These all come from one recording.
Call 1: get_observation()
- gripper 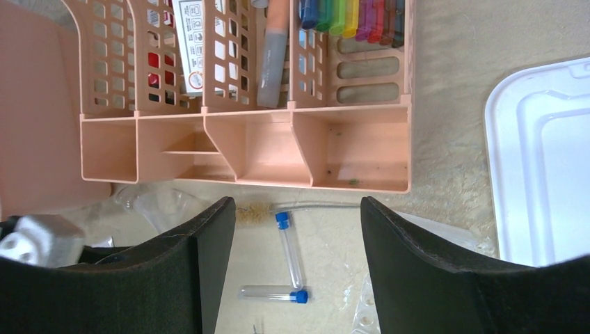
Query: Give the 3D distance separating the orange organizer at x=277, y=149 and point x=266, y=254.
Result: ~0.121 m
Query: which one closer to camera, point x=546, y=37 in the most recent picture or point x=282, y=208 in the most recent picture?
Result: point x=546, y=37 in the most recent picture
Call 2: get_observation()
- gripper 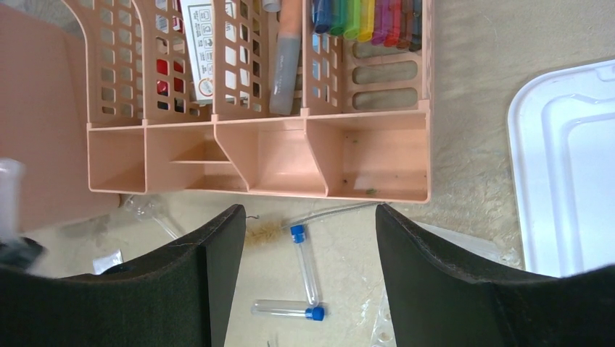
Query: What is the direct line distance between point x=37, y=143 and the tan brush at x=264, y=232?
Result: ~0.267 m
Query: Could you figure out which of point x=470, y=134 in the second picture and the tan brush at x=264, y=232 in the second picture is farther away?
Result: the tan brush at x=264, y=232 in the second picture
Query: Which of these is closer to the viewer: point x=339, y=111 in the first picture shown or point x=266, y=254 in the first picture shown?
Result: point x=339, y=111 in the first picture shown
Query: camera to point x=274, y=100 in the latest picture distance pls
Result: ~0.311 m
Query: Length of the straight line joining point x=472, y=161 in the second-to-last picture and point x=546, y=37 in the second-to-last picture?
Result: ~0.109 m
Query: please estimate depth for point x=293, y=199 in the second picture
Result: ~0.327 m
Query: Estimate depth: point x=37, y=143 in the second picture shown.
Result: ~0.339 m
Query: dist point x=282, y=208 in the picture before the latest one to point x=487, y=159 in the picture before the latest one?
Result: ~0.197 m
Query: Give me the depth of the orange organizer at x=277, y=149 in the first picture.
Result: ~0.298 m
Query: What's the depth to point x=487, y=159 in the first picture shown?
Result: ~0.252 m
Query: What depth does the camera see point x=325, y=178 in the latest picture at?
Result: ~0.259 m
